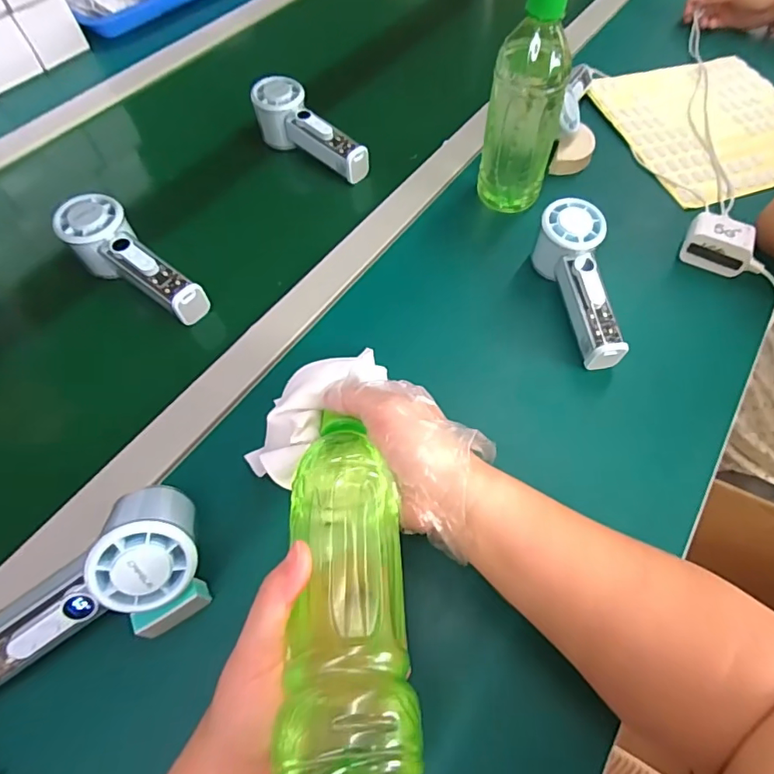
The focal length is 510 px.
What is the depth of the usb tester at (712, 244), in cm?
50.1
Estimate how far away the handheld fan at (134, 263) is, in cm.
46.6
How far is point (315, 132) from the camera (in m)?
0.538
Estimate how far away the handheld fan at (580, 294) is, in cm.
46.4
